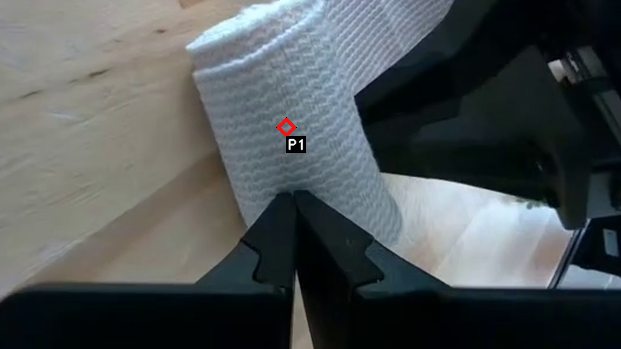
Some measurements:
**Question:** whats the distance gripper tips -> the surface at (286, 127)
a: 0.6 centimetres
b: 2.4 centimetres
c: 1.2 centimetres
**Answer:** b

